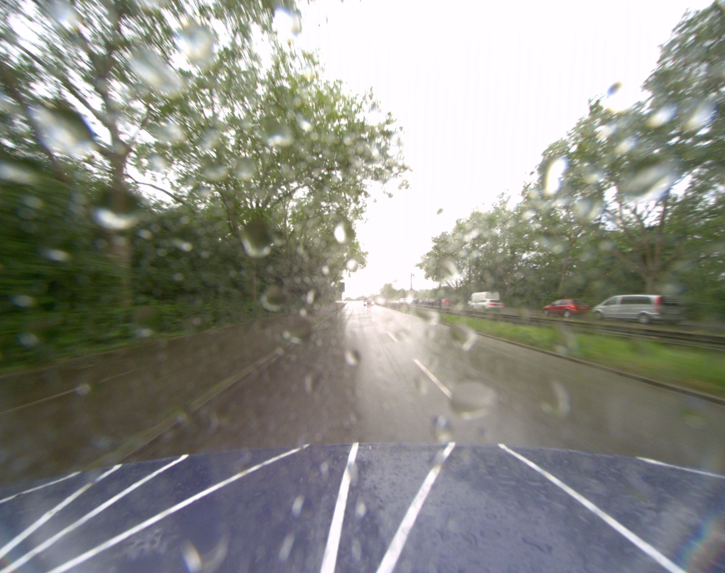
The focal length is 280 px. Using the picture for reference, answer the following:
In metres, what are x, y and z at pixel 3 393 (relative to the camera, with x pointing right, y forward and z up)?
(-6.05, 4.58, -1.80)

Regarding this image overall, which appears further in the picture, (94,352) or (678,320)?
(678,320)

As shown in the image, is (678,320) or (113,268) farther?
(678,320)

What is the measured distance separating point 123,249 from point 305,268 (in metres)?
25.4

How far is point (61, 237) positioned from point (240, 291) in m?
9.93

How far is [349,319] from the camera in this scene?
22083 mm

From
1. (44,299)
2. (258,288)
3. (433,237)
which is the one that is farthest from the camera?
(433,237)

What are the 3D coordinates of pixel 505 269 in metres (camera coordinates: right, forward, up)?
(23.67, 48.10, 2.73)

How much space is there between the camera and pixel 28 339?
5467mm

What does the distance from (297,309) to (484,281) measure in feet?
102

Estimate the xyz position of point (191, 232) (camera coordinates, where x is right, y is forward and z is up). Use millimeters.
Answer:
(-6924, 11449, 2160)

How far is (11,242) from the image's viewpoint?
19.0ft

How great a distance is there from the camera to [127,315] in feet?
26.3

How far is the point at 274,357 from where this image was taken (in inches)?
306

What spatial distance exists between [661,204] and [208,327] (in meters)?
39.7

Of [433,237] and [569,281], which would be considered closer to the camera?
[569,281]

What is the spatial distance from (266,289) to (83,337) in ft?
48.6

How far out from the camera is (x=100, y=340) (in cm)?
710

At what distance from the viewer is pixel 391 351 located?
28.6 ft

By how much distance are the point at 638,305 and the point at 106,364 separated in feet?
87.5

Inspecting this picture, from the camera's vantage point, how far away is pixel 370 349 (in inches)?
359

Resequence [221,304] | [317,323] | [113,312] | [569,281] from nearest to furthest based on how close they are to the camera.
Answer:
[113,312] → [221,304] → [317,323] → [569,281]

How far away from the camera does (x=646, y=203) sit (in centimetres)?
3210
